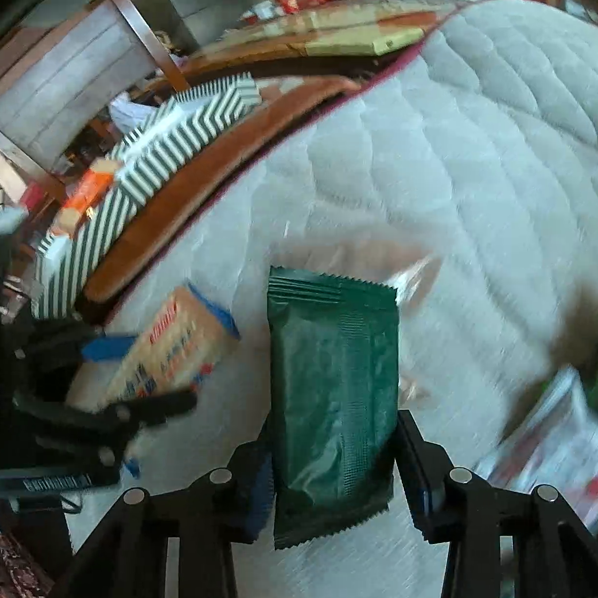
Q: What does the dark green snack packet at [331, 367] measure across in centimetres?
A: 4.4 centimetres
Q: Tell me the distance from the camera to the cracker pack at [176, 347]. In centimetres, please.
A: 15.6 centimetres
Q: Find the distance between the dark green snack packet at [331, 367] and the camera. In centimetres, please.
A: 9.5 centimetres
